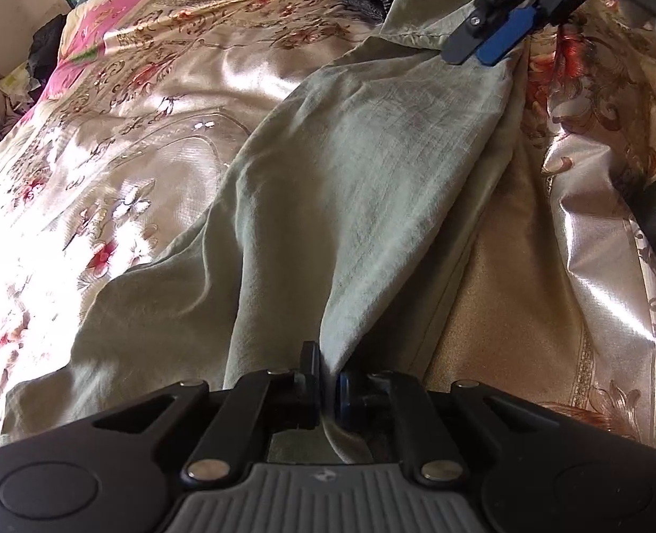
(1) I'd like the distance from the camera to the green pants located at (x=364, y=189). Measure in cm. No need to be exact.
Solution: 19 cm
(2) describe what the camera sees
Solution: A black gripper holds a grayish-green cloth garment over shiny floral bedding, with part of another black and blue tool at the top right.
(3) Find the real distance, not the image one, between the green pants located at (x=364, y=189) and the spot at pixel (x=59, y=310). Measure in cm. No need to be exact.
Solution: 25 cm
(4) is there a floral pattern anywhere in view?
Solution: Yes, the shiny bedding has flowers on it.
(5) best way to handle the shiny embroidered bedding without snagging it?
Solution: Lift gently, avoid dragging the stitching.
